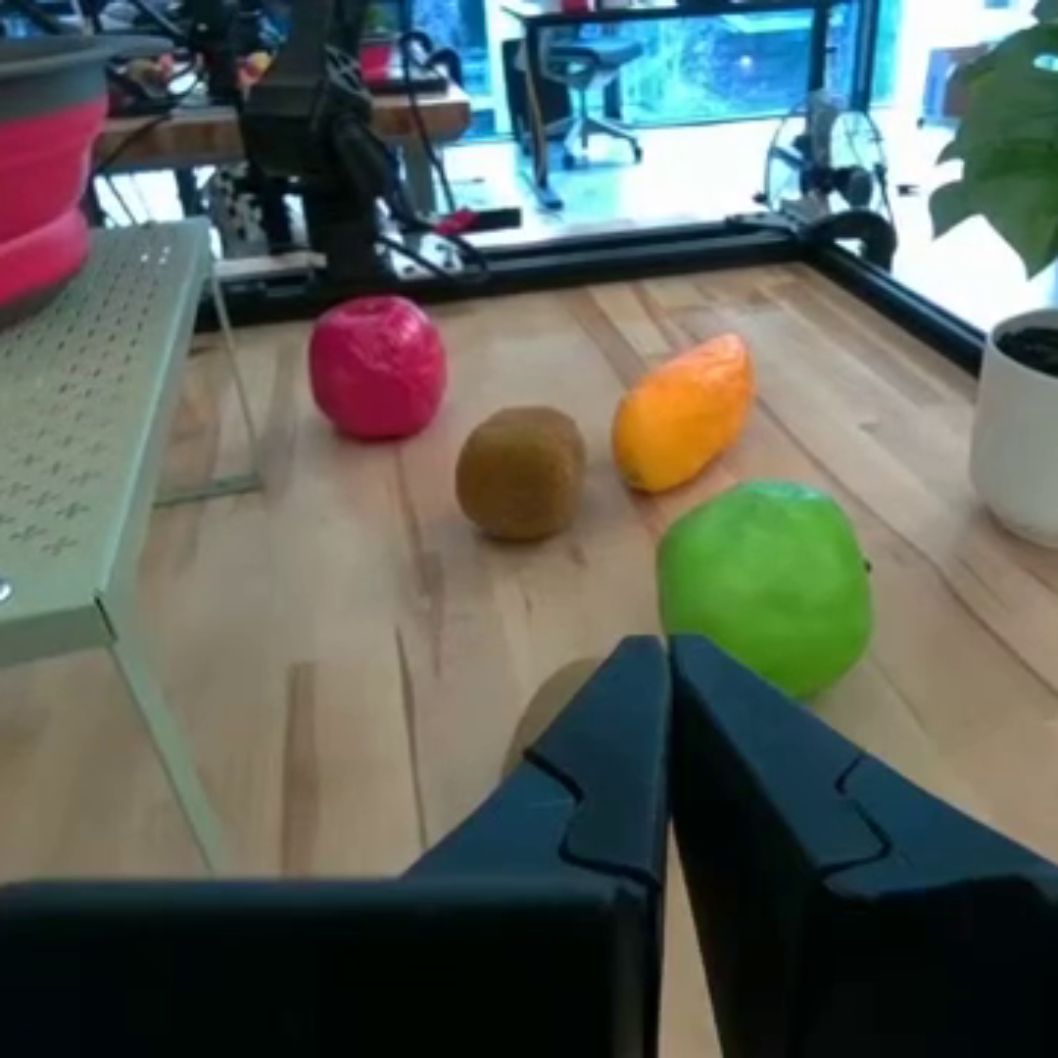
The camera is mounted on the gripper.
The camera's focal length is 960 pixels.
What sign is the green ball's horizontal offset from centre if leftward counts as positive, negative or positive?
Negative
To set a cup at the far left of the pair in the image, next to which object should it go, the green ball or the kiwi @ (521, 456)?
The kiwi
